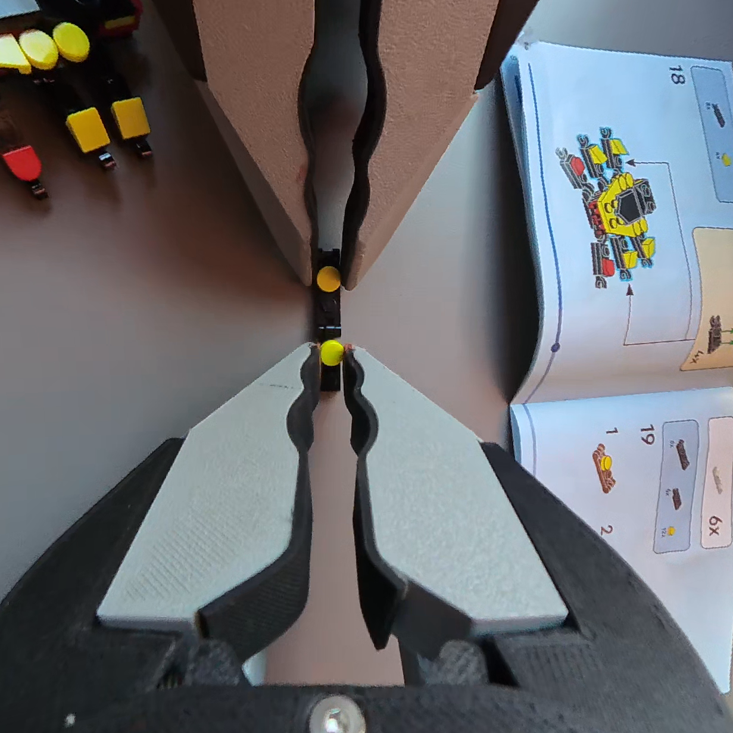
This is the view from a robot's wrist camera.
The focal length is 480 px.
Estimate how far from the lens the point at (480, 427) is. I need it in mm. Answer in JSON.
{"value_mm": 179}
How far back from the lens is the point at (587, 207)? I need it in mm. Answer in JSON.
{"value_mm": 172}
Which is nearest the camera out of the point at (670, 222) and the point at (3, 104)? Answer in JSON.
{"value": "point at (3, 104)"}
From the camera, how far is the point at (303, 371)? I need it in mm. Answer in JSON.
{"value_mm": 121}
Let me know the depth of the point at (483, 285). I need it in mm. Answer in JSON.
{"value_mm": 178}
Looking at this photo, what's the depth of the point at (695, 414)? I need it in mm. Answer in JSON.
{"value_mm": 199}
The point at (483, 285) from the point at (695, 414), distance? I need it in mm. Answer in JSON.
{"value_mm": 103}
